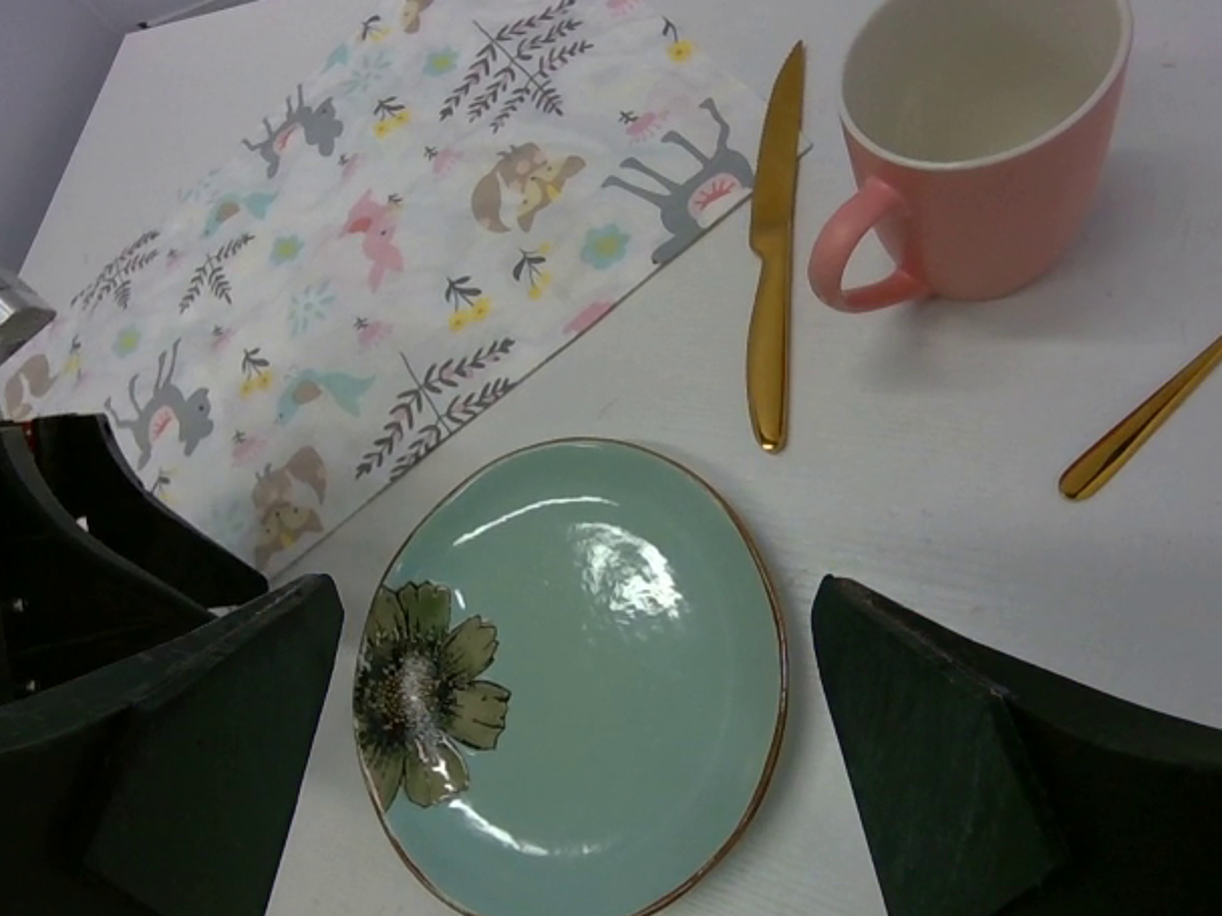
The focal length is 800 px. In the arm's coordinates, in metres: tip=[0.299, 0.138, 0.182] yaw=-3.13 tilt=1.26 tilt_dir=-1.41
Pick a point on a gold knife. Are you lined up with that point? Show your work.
Gold knife: pixel (782, 135)
Going straight down, the gripper lands at: (776, 686)
Offset right in the image ≈ 0.026 m
Offset up in the image ≈ 0.258 m
Image right, in the arm's axes = (cos(yaw), sin(yaw)) = (cos(-3.13), sin(-3.13)) = (-1.000, -0.012)
Image up, in the arm's axes = (-sin(yaw), cos(yaw)) = (0.012, -1.000)
Move = offset right · image right + offset up · image up = 0.026 · (-1.000, -0.012) + 0.258 · (0.012, -1.000) = (-0.023, -0.258) m
Target = tip + move = (0.299, 0.138) + (-0.023, -0.258) = (0.276, -0.120) m
Distance to move = √((-0.023)² + (-0.258)²) = 0.259 m
Lined up (within 0.02 m)? 0.259 ≥ 0.02, so no
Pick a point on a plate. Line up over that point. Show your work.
Plate: pixel (570, 679)
Going straight down, the gripper lands at: (776, 686)
Offset right in the image ≈ -0.089 m
Offset up in the image ≈ 0.009 m
Image right, in the arm's axes = (cos(yaw), sin(yaw)) = (cos(-3.13), sin(-3.13)) = (-1.000, -0.012)
Image up, in the arm's axes = (-sin(yaw), cos(yaw)) = (0.012, -1.000)
Move = offset right · image right + offset up · image up = -0.089 · (-1.000, -0.012) + 0.009 · (0.012, -1.000) = (0.089, -0.008) m
Target = tip + move = (0.299, 0.138) + (0.089, -0.008) = (0.388, 0.130) m
Distance to move = √(0.089² + (-0.008)²) = 0.089 m
Lined up before the move (within 0.02 m)? 0.089 ≥ 0.02, so no
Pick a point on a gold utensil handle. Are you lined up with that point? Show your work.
Gold utensil handle: pixel (772, 307)
Going straight down, the gripper lands at: (776, 686)
Offset right in the image ≈ 0.012 m
Offset up in the image ≈ 0.165 m
Image right, in the arm's axes = (cos(yaw), sin(yaw)) = (cos(-3.13), sin(-3.13)) = (-1.000, -0.012)
Image up, in the arm's axes = (-sin(yaw), cos(yaw)) = (0.012, -1.000)
Move = offset right · image right + offset up · image up = 0.012 · (-1.000, -0.012) + 0.165 · (0.012, -1.000) = (-0.010, -0.165) m
Target = tip + move = (0.299, 0.138) + (-0.010, -0.165) = (0.289, -0.027) m
Distance to move = √((-0.010)² + (-0.165)²) = 0.165 m
Lined up (within 0.02 m)? 0.165 ≥ 0.02, so no
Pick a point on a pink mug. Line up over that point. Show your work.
Pink mug: pixel (977, 101)
Going straight down, the gripper lands at: (776, 686)
Offset right in the image ≈ 0.101 m
Offset up in the image ≈ 0.192 m
Image right, in the arm's axes = (cos(yaw), sin(yaw)) = (cos(-3.13), sin(-3.13)) = (-1.000, -0.012)
Image up, in the arm's axes = (-sin(yaw), cos(yaw)) = (0.012, -1.000)
Move = offset right · image right + offset up · image up = 0.101 · (-1.000, -0.012) + 0.192 · (0.012, -1.000) = (-0.099, -0.193) m
Target = tip + move = (0.299, 0.138) + (-0.099, -0.193) = (0.200, -0.055) m
Distance to move = √((-0.099)² + (-0.193)²) = 0.217 m
Lined up before the move (within 0.02 m)? 0.217 ≥ 0.02, so no
